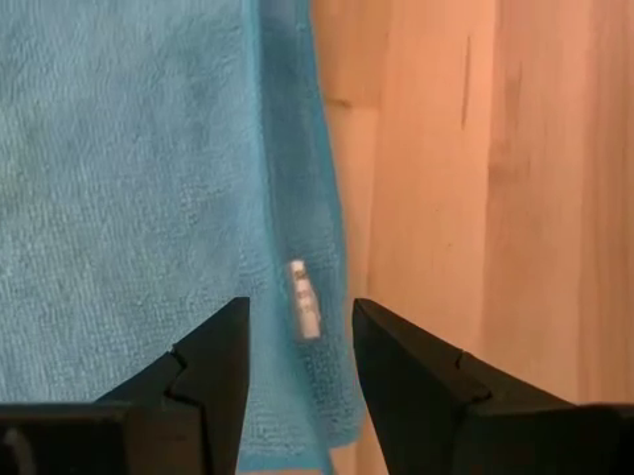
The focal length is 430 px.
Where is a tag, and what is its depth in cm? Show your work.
Location: (300, 302)
Edge pixels: (299, 261), (312, 337)
Apparent size = sqrt((312 - 299)^2 + (337 - 261)^2) = 77 px
Physical size: about 2.5 cm
Depth = focal length * physical size / apparent size = 430 * 2.5 / 77 = 14.0 cm
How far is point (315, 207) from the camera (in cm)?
13.9
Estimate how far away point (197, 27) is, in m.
0.134
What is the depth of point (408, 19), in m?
0.151
